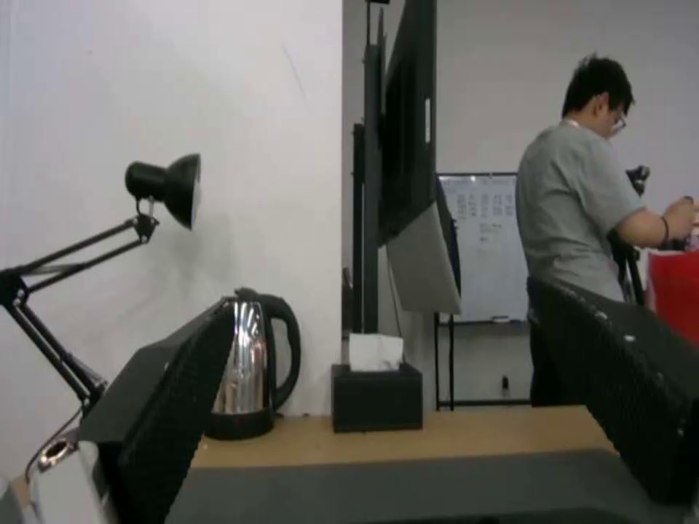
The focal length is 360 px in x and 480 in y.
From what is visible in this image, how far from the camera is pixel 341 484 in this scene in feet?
1.84

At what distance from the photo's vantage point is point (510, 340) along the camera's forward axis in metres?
2.99

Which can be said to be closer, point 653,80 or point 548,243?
point 548,243

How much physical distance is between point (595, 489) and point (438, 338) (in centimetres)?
242.0

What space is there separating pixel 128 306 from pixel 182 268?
0.15 meters

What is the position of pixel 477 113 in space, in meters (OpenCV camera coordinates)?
(1.149, -1.030, 3.176)

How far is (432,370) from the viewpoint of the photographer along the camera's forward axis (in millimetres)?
3217

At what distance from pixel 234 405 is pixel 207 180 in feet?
1.42

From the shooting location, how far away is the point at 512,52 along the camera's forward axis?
3.20 meters

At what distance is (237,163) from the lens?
0.90 metres

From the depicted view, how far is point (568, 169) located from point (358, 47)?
2.44 m

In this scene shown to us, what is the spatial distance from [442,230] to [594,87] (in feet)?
2.52

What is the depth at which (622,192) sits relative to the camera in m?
1.19

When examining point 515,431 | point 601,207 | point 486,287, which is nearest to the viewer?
point 515,431

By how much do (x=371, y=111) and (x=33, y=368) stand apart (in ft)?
3.33

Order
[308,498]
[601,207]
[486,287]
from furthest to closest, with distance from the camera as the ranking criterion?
[486,287], [601,207], [308,498]

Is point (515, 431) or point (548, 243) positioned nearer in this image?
point (515, 431)

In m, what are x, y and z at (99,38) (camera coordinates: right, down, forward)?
(-0.642, -0.437, 0.896)

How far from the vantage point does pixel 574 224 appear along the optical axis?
4.177ft

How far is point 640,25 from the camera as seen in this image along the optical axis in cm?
323.1

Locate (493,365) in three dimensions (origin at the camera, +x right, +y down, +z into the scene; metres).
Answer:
(1.220, 0.641, 2.998)

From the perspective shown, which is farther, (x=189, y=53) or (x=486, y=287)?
(x=486, y=287)

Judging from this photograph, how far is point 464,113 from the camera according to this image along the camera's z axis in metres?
3.17
